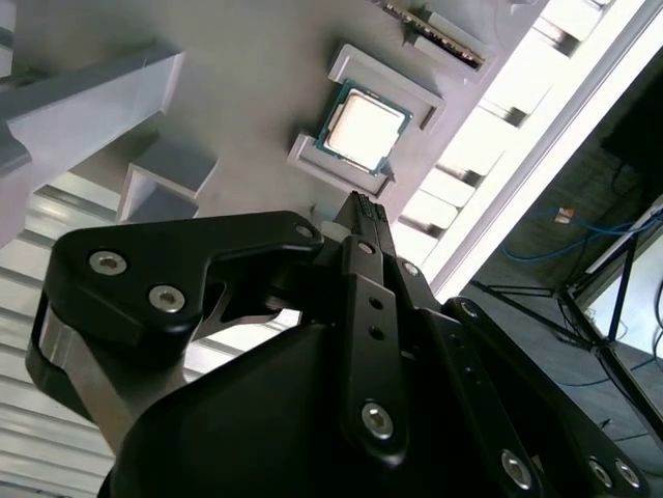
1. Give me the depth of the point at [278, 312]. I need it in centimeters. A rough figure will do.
11 cm.
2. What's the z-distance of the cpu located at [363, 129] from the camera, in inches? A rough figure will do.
8 in.
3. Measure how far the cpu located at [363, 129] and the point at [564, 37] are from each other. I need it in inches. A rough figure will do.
4 in.
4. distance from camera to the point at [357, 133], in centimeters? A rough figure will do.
21 cm.
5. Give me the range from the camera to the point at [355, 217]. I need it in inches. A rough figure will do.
6 in.
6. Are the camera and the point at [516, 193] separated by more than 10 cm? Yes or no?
Yes.
